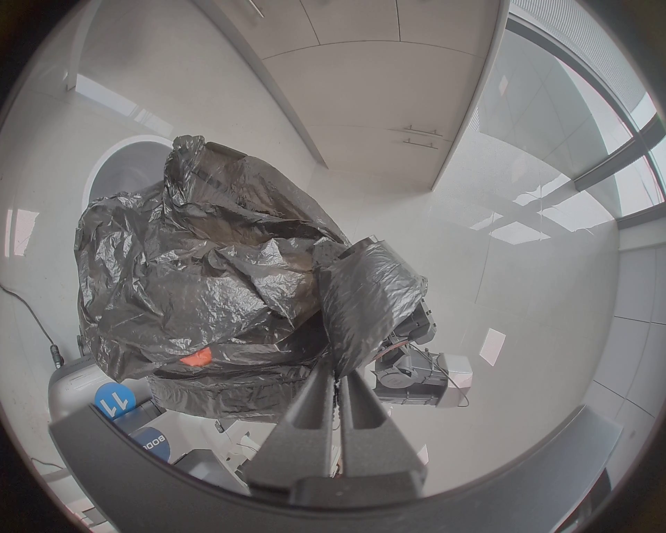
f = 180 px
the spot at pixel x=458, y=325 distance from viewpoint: 85 centimeters.
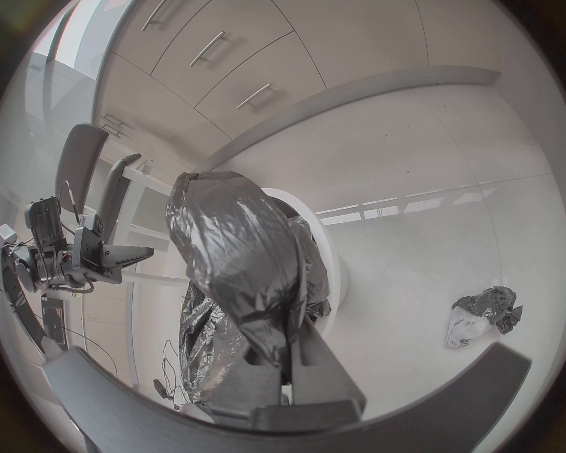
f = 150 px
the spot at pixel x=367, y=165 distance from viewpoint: 37 centimeters.
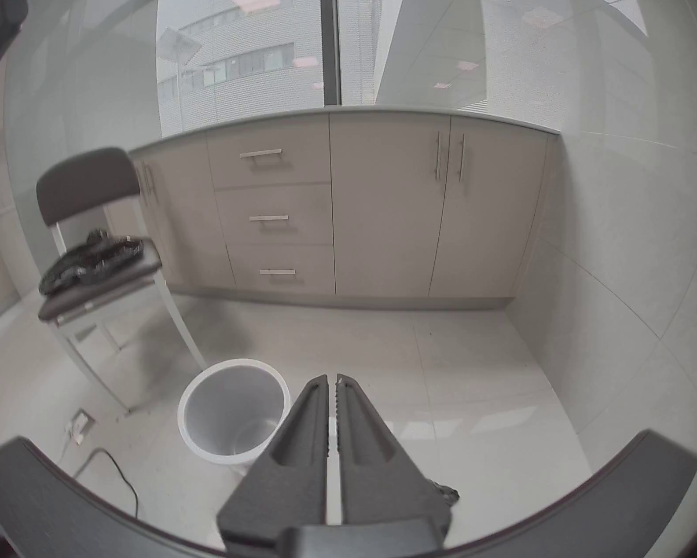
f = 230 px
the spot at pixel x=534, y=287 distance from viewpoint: 77 centimeters.
